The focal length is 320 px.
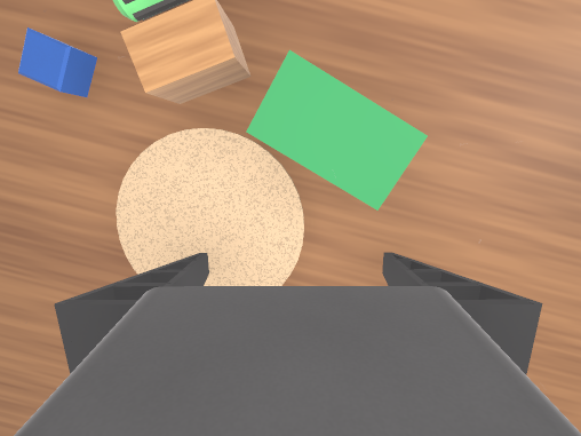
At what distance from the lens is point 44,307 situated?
186 millimetres

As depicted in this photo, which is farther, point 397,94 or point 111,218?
point 111,218

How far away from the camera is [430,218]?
16.1 centimetres

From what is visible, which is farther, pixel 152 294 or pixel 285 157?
pixel 285 157

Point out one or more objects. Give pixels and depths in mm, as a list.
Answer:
- coaster [212, 208]: 163 mm
- cube [56, 64]: 136 mm
- block [335, 131]: 121 mm

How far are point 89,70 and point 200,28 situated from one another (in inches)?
2.80

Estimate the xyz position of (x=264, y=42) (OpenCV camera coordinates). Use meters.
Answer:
(-0.012, -0.081, 0.148)

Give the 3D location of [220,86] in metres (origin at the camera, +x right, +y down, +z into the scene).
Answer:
(-0.033, -0.062, 0.150)

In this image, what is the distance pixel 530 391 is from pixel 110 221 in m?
0.18

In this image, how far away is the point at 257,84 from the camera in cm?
15.2

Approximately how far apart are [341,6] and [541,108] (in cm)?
10.3

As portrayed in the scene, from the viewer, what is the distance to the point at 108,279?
179 mm

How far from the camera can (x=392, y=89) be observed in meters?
0.15

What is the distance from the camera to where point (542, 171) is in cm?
15.3

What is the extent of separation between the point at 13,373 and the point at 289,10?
0.26 metres

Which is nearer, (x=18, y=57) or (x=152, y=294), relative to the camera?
(x=152, y=294)

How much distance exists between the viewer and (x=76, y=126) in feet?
0.53

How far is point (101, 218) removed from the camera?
172 mm
